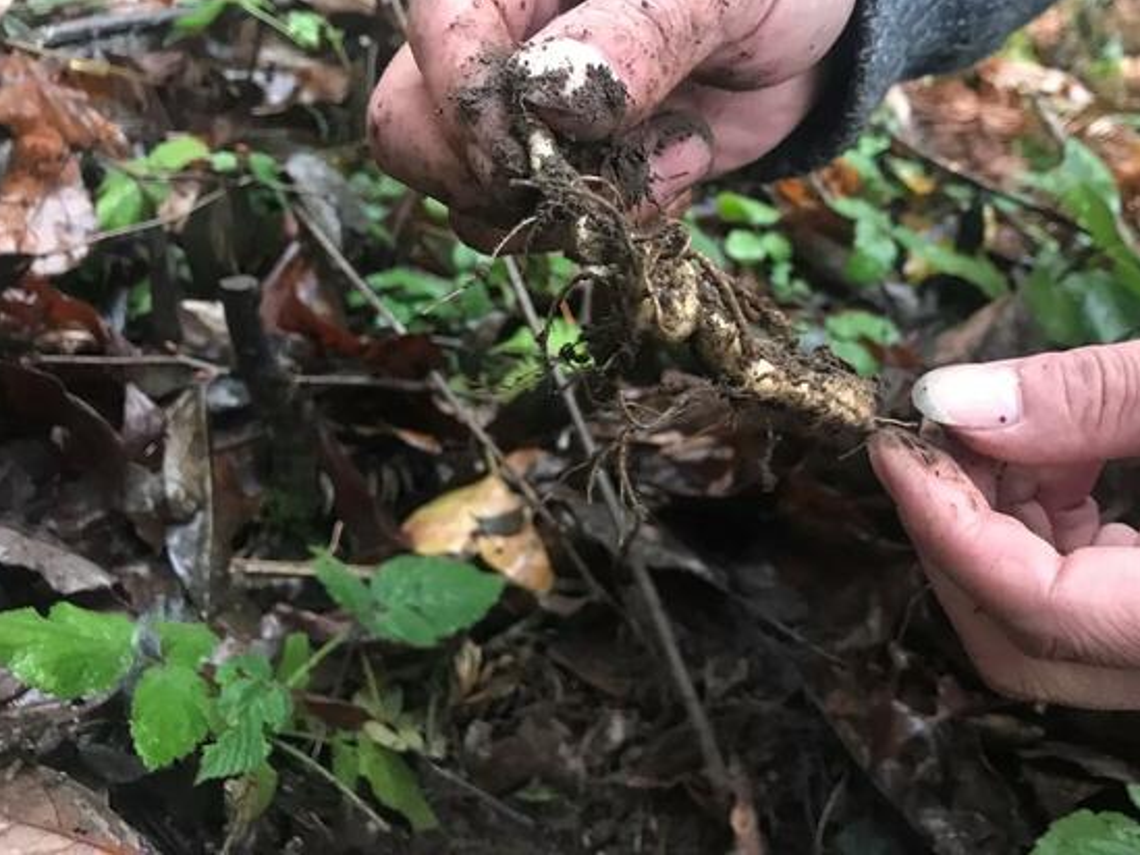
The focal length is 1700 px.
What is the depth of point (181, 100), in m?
0.800
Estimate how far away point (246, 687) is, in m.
0.512
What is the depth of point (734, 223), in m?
0.874
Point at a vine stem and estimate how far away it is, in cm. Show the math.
Pixel: (634, 557)
Endpoints: (509, 258), (725, 793)
Size in the image = √((725 - 509)² + (793 - 258)²) = 577 px
Physical size ≈ 20.6 cm
Depth = focal length × physical size / size in the image = 1700 × 20.6 / 577 = 60.7 cm
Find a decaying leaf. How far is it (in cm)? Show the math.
Pixel: (484, 532)
Endpoints: (422, 507), (551, 561)
Size in the image = √((551 - 422)² + (561 - 507)²) = 140 px
Physical size ≈ 5.4 cm
Depth = focal length × physical size / size in the image = 1700 × 5.4 / 140 = 65.6 cm
